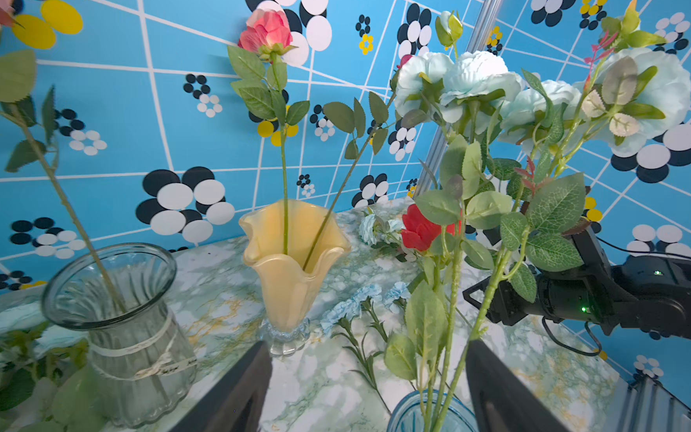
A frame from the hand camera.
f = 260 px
- Estimate depth: the point at (398, 58). Measure in centimeters.
- Approx. 62.3 centimetres
- Is the mint-blue peony spray at pixel (475, 81) more distant from the camera than 28 centimetres? (yes/no)
- No
- Compute the norm of the vector from the mint-blue peony spray at pixel (475, 81) to the point at (535, 174). Measure in centimeters.
- Approx. 9.2 centimetres
